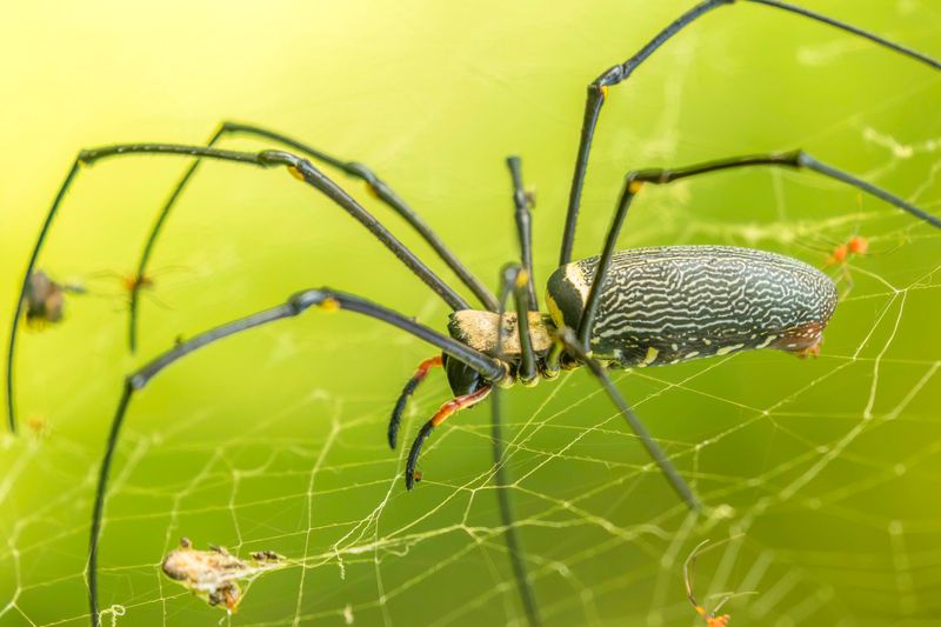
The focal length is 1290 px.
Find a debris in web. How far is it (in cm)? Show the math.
Location: (217, 572)
Edge pixels: (161, 567), (281, 567)
Span in pixels = 281 − 161 = 120 px
Real span ≈ 1.2 cm
Depth = focal length × real span / span in pixels = 1290 × 1.2 / 120 = 12.9 cm
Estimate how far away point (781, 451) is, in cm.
15.5
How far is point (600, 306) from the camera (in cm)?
14.0
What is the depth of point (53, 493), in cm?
18.4
